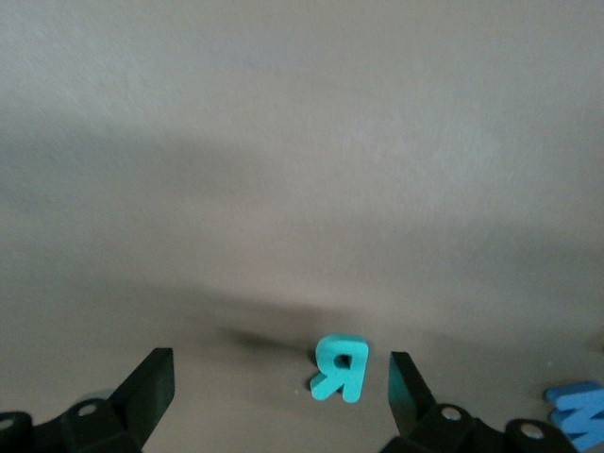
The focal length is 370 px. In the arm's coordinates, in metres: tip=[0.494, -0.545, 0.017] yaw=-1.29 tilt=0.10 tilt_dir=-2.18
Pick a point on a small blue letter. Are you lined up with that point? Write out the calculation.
Small blue letter: at (343, 354)
Spot straight below the gripper: (281, 344)
Gap right in the picture ≈ 0.031 m
Gap up in the picture ≈ -0.007 m
Picture right, in the arm's axes = (cos(yaw), sin(yaw)) = (cos(-1.29), sin(-1.29)) = (0.277, -0.961)
Picture up, in the arm's axes = (-sin(yaw), cos(yaw)) = (0.961, 0.277)
Move = gap right · picture right + gap up · picture up = 0.031 · (0.277, -0.961) + (-0.007) · (0.961, 0.277) = (0.002, -0.032) m
New position = tip + move = (0.494, -0.545) + (0.002, -0.032) = (0.496, -0.577) m
Length of the move = √(0.002² + (-0.032)²) = 0.032 m
Lined up (within 0.02 m)? 0.032 ≥ 0.02, so no
